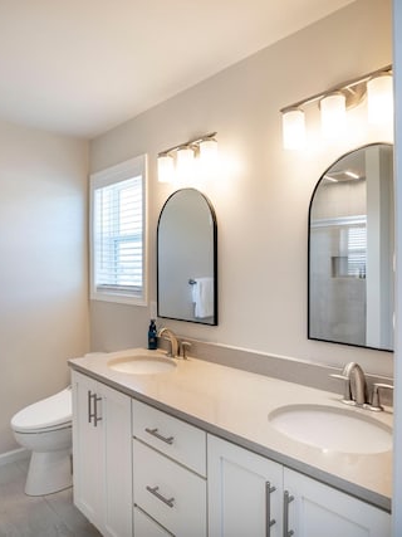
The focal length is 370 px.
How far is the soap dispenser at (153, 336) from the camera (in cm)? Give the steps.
Edge pixels: (153, 319), (153, 349)
Actual span ~ 19.3 cm
Apparent span = 349 - 319 = 30 px
Depth = focal length * actual span / apparent span = 370 * 19.3 / 30 = 238.0 cm
